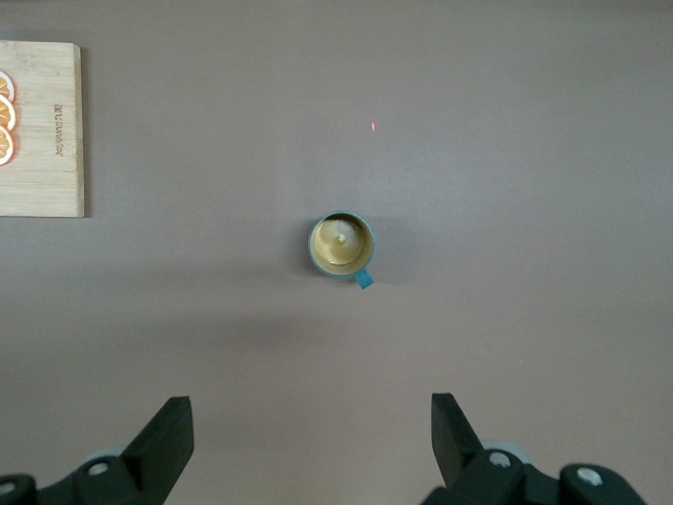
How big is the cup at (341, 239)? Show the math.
Physical span: about 9.4 cm
Edge pixels: (339, 277), (343, 210)
Apparent span = sqrt((343 - 339)^2 + (277 - 210)^2) = 67 px
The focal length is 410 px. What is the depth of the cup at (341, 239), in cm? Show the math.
Depth = focal length * physical span / apparent span = 410 * 9.4 / 67 = 57.5 cm
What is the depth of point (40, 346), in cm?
59.5
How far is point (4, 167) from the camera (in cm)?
55.7
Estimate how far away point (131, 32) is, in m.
0.56
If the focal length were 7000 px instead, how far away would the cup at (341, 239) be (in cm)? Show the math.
Depth = focal length * physical span / apparent span = 7000 * 9.4 / 67 = 982.1 cm
